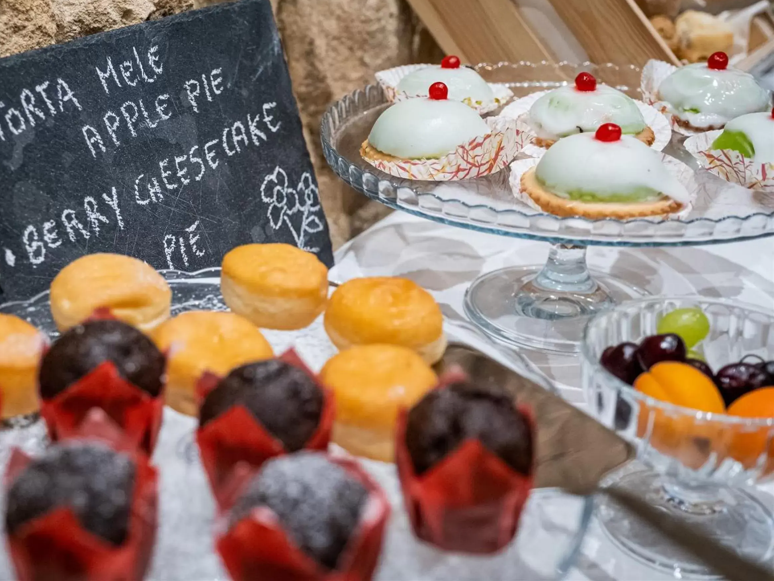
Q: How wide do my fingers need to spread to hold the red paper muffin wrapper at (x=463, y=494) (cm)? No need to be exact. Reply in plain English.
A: Roughly 6 cm.
